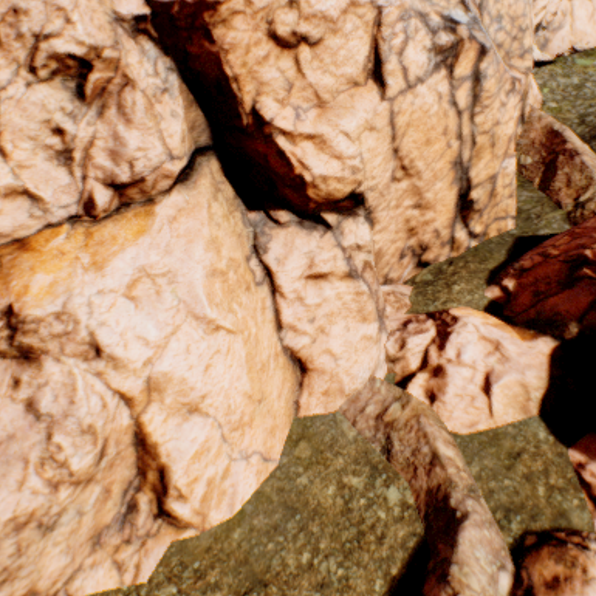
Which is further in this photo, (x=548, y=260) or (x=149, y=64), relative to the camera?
(x=548, y=260)

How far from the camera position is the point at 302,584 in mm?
15228

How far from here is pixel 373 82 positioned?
17.3 meters

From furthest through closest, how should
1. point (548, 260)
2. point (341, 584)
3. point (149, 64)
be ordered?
1. point (548, 260)
2. point (149, 64)
3. point (341, 584)

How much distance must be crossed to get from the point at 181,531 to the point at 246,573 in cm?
231

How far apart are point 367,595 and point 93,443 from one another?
8563mm

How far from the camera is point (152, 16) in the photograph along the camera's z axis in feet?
52.4

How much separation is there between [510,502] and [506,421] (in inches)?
121

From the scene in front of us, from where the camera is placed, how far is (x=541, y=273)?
22293mm

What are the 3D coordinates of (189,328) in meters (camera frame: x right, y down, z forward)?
(-3.33, 0.82, 16.28)

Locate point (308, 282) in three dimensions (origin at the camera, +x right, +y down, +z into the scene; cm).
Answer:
(48, -73, 1929)

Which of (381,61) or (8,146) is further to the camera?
(381,61)

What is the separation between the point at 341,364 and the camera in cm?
1962

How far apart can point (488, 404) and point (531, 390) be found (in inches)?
75.4

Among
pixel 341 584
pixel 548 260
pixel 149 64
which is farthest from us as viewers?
pixel 548 260

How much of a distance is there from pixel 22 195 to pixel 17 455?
7888mm

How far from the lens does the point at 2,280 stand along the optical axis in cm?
1619

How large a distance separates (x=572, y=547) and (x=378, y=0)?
61.9ft

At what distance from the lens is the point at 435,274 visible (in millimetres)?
24841

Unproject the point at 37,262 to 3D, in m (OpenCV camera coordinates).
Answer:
(-8.06, -1.28, 16.31)

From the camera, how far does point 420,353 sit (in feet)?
66.1

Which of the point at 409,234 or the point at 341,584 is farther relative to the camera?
the point at 409,234

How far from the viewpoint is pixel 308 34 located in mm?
15826
